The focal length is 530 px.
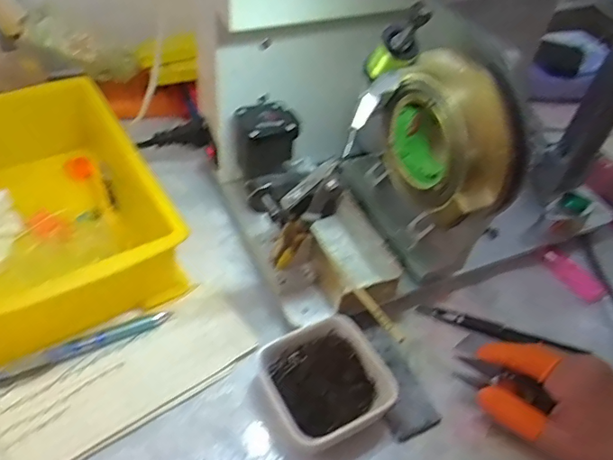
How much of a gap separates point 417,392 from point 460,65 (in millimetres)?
233

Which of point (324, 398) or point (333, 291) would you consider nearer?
point (324, 398)

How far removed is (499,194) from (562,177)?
0.687 ft

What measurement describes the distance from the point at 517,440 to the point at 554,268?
0.573 feet

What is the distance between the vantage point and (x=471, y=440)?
0.373m

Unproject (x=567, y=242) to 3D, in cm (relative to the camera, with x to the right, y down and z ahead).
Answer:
(24.0, 1.1, 48.6)

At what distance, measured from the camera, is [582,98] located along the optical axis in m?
0.635

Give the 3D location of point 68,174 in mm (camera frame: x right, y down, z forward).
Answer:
(-231, -54, 514)

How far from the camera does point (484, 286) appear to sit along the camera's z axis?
453 millimetres

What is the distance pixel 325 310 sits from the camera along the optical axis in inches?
16.31

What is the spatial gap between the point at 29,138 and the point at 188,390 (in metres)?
0.302

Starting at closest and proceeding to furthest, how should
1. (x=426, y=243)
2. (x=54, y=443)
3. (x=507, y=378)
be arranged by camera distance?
(x=54, y=443), (x=507, y=378), (x=426, y=243)

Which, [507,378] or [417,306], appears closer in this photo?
[507,378]

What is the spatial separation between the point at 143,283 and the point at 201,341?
70 millimetres

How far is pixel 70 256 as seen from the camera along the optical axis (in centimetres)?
41.5

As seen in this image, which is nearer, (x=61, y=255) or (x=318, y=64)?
(x=61, y=255)

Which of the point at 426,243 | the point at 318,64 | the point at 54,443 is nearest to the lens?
the point at 54,443

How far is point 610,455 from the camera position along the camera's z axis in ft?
1.129

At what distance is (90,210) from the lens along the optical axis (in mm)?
476

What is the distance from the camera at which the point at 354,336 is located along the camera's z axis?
39.0 centimetres

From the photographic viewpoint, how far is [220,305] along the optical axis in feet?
1.380

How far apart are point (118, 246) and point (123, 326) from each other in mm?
79

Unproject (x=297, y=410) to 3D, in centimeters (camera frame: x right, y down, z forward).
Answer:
(-0.6, 12.1, 35.5)
